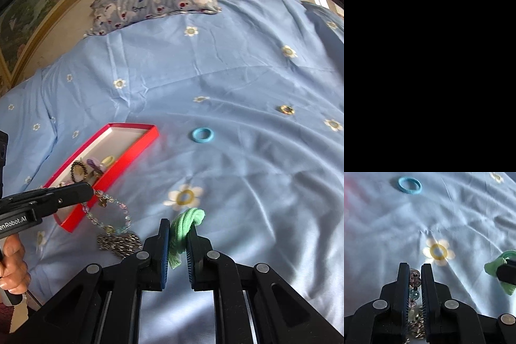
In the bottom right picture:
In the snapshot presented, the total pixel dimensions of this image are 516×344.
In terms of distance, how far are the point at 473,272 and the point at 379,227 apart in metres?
0.141

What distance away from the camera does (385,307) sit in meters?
0.082

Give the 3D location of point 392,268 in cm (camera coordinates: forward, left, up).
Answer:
(21.4, 4.4, -1.3)

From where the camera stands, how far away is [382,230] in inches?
9.40

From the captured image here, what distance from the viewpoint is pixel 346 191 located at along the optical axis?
0.254 metres

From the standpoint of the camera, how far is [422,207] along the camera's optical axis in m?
0.285

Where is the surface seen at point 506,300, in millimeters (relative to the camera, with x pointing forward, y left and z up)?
(228, -102, -61)

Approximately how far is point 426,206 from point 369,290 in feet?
0.543

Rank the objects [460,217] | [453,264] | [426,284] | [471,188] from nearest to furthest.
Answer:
[426,284] → [453,264] → [460,217] → [471,188]

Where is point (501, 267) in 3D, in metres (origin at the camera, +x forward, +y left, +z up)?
(0.184, -0.075, -0.012)

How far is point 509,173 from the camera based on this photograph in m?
0.533

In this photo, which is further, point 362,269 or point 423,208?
point 423,208

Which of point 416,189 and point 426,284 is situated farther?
point 416,189

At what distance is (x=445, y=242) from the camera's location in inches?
10.43

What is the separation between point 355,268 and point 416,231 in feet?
0.333

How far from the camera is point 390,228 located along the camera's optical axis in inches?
9.61

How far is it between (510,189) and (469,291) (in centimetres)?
33.4

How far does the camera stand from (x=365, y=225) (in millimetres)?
234

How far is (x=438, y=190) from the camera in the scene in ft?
1.032

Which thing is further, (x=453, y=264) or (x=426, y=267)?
(x=453, y=264)

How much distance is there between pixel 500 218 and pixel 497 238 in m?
0.058

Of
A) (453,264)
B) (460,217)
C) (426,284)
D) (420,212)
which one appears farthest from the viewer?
(460,217)

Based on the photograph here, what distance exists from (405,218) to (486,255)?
133mm
